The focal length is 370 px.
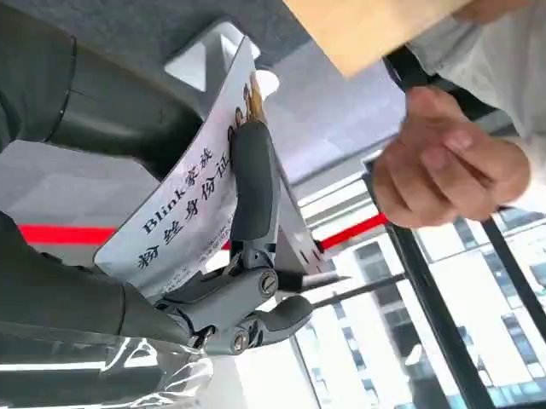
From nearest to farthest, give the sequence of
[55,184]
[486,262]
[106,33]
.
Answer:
1. [106,33]
2. [55,184]
3. [486,262]

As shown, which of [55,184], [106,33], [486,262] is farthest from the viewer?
[486,262]

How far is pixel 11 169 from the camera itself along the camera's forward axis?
1644 millimetres

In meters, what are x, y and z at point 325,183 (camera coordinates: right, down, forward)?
(0.474, -0.191, 3.460)

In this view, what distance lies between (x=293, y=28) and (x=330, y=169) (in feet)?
6.564

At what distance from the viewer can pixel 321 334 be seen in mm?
3851

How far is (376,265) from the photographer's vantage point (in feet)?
12.097

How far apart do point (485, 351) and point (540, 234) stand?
3.446 ft

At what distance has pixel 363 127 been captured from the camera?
2799 mm

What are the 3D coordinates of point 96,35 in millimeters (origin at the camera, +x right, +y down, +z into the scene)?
(-600, -578, 1207)

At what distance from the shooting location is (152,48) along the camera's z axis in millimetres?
1347

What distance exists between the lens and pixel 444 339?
3.223 metres

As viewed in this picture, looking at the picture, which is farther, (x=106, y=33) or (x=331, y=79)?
(x=331, y=79)

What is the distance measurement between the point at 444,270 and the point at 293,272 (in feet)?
8.872

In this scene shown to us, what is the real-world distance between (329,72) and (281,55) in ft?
1.219

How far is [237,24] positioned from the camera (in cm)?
139.4

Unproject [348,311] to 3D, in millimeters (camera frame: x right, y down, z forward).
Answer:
(748, 1076, 3764)

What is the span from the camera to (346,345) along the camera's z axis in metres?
3.734

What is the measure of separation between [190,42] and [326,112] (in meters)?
1.190

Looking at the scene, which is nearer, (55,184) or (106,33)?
(106,33)

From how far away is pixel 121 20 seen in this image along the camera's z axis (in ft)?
3.903

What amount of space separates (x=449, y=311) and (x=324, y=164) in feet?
5.482
